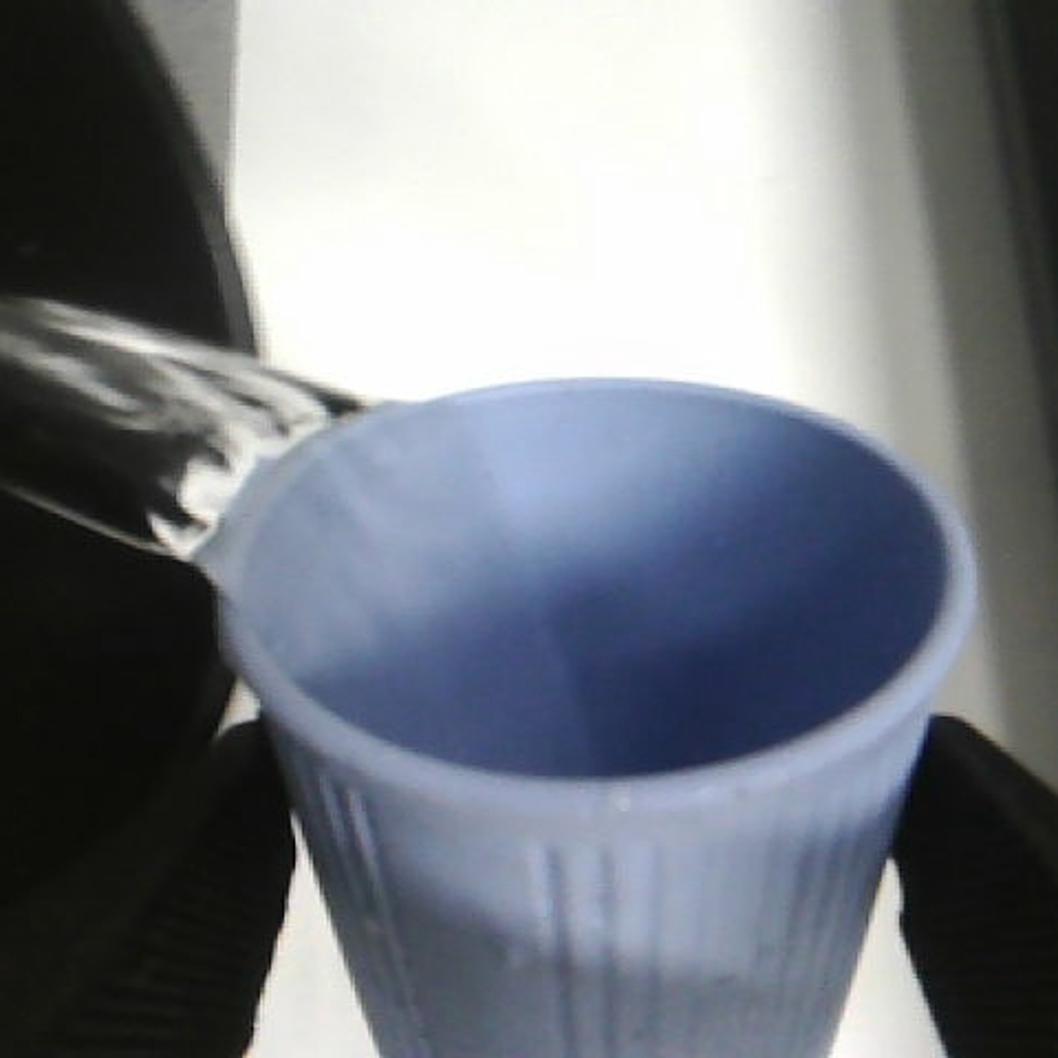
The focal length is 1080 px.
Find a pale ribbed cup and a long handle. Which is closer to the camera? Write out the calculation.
Pale ribbed cup: at (591, 651), depth: about 15.3 cm
Long handle: at (133, 428), depth: about 12.6 cm
Compare the depths: 12.6 < 15.3
Answer: long handle
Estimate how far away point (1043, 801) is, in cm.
9.4
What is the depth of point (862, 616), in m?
0.13
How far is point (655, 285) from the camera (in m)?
0.40
